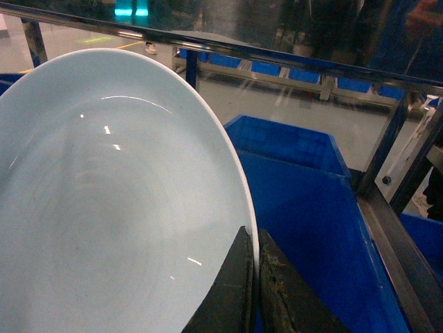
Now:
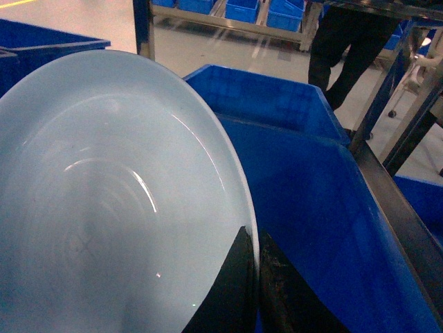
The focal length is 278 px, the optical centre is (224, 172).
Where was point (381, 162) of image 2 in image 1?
[388, 200]
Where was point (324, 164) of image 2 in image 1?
[329, 192]
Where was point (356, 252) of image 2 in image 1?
[347, 247]
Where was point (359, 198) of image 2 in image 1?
[350, 212]
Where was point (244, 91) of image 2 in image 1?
[269, 136]
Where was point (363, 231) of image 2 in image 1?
[351, 232]
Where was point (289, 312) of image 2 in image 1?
on the gripper
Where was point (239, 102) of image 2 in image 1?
[264, 145]
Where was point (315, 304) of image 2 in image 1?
on the gripper
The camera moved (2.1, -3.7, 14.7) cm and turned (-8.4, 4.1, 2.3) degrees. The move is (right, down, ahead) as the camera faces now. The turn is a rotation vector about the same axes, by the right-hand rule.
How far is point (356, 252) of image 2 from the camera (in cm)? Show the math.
Same point in image 1: (347, 247)
Lens distortion: small
Corrected for the turn = (347, 247) rotated by (8.4, -4.1, -2.3) degrees = (323, 199)
Shift in y = 199 - 252 = -53 px
Pixels from centre = 199 - 172 = 27 px
Depth = (focal length × move down - pixels from centre × move ahead) / shift = (278 × (-3.7) - 27 × 14.7) / (-53) = (-1028.6 - 396.9) / (-53) = -1425.5 / (-53) = 26.9 cm
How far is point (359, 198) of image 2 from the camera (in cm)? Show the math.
Same point in image 1: (350, 212)
Lens distortion: small
Corrected for the turn = (350, 212) rotated by (8.4, -4.1, -2.3) degrees = (326, 166)
Shift in x = 326 - 359 = -33 px
Pixels from centre = 326 - 224 = 102 px
Depth = (focal length × move right - pixels from centre × move ahead) / shift = (278 × 2.1 - 102 × 14.7) / (-33) = (583.8 - 1499.4) / (-33) = -915.6 / (-33) = 27.7 cm
